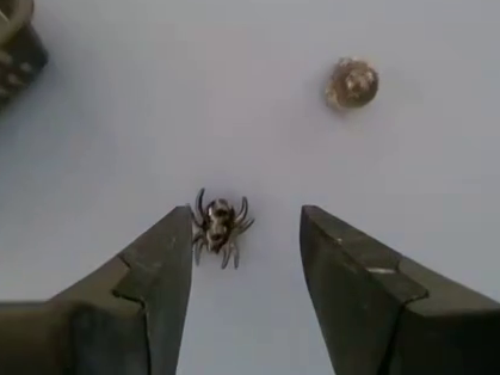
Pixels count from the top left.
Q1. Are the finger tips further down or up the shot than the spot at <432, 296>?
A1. Up

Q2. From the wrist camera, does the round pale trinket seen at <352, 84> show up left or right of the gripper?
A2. Right

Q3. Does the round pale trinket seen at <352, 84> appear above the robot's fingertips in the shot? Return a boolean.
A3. True

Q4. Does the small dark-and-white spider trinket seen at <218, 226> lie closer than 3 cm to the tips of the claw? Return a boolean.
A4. False

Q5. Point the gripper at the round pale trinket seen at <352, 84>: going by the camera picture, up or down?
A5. Up

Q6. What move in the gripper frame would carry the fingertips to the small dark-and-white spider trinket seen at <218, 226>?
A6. 0.7 cm to the left, 2.7 cm down and 4.7 cm forward

